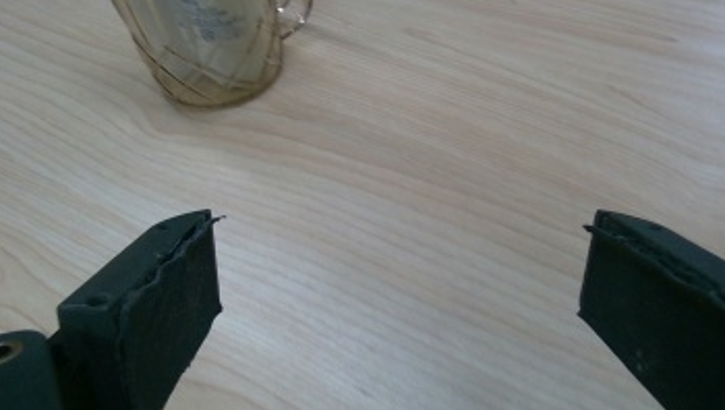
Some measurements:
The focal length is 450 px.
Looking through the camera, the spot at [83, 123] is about 22.9cm away.
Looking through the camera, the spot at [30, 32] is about 28.0cm away.
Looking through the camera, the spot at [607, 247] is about 8.8cm away.
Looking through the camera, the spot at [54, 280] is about 17.7cm away.
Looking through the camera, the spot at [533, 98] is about 22.7cm away.
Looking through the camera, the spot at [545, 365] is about 15.2cm away.
